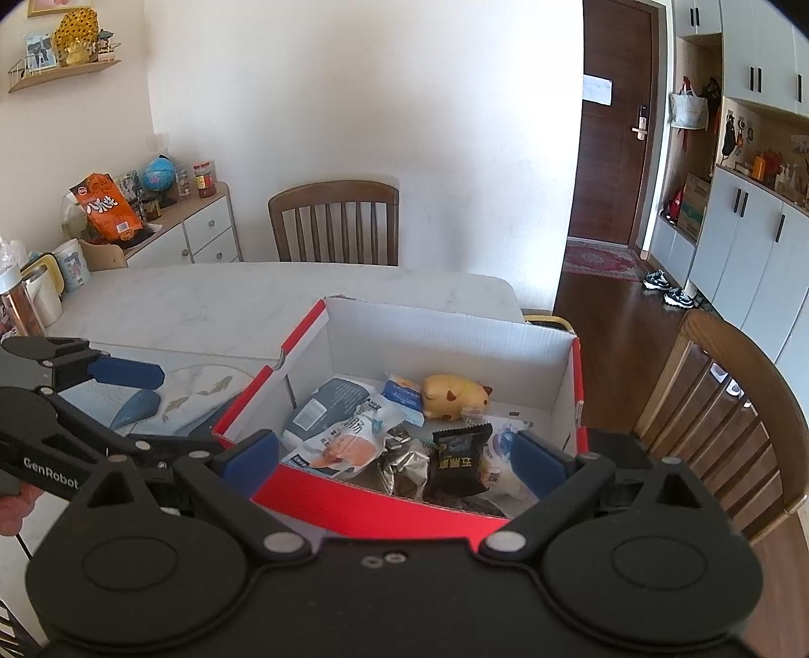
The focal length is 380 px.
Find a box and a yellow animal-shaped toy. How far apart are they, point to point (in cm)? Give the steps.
Box: at (532, 366), depth ≈ 38.7 cm
Yellow animal-shaped toy: at (445, 394), depth ≈ 38.2 cm
Offset in the image plane ≈ 10.0 cm
Depth offset = 38.7 − 38.2 = 0.5 cm
Distance = √(offset in the image plane² + depth offset²) = √(10.0² + 0.5²) = 10.0 cm
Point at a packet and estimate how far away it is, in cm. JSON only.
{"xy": [341, 453], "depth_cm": 30.8}
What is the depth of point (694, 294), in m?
1.954
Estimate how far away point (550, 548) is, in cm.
5.2
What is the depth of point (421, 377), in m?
0.444
